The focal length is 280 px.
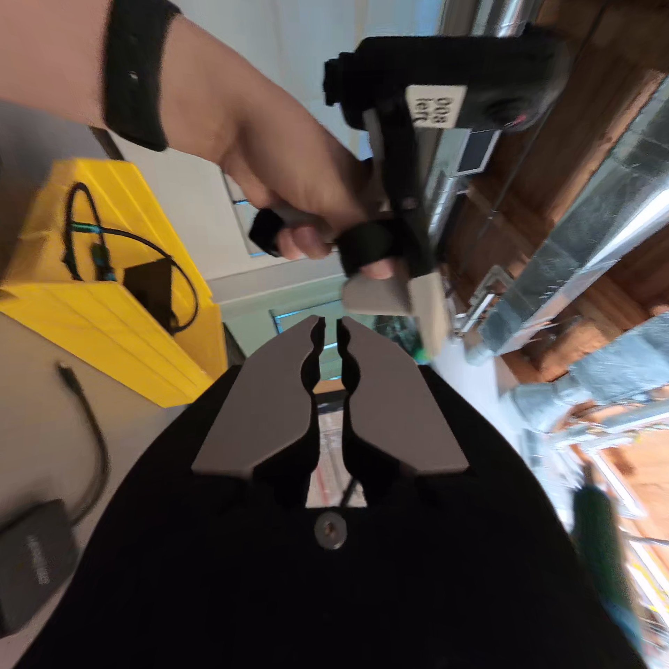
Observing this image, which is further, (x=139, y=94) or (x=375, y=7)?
(x=375, y=7)

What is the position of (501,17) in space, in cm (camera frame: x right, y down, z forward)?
(102.9, -195.9, 173.3)

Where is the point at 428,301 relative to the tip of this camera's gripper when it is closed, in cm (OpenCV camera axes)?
(5.4, -1.2, 1.3)

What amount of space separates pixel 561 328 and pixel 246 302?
11.566 ft

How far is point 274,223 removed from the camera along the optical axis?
190 millimetres

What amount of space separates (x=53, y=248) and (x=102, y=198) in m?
0.15

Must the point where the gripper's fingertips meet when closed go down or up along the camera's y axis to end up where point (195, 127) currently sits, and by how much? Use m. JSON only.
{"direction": "up", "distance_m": 0.104}

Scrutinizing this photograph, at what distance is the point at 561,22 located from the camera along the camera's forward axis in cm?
179.8

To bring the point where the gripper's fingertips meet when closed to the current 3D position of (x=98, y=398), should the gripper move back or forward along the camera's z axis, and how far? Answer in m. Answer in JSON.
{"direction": "forward", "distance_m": 0.175}

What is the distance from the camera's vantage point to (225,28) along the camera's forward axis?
1953mm

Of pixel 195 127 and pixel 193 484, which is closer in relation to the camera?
pixel 193 484

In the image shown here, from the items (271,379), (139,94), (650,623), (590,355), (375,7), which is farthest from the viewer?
(650,623)

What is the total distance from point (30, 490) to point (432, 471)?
0.32 m

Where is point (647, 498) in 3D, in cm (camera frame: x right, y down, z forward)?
(264.2, 137.9, 236.6)

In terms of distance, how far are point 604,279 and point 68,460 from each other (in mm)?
3076

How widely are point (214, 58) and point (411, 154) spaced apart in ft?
0.35

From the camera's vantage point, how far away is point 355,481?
1.554 ft

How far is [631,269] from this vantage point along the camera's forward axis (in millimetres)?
2054

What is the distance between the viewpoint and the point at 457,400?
0.08 metres

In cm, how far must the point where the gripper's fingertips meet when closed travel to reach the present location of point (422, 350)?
7.3

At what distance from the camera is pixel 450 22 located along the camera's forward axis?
2.22 m

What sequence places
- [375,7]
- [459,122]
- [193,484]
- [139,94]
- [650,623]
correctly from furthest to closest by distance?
[650,623]
[375,7]
[459,122]
[139,94]
[193,484]

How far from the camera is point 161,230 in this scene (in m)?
0.41

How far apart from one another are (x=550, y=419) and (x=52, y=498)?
9.930 feet

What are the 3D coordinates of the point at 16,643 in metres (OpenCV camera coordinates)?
(-0.212, 0.205, 0.187)

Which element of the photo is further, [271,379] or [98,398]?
[98,398]

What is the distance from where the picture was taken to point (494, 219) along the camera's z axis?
8.845 ft
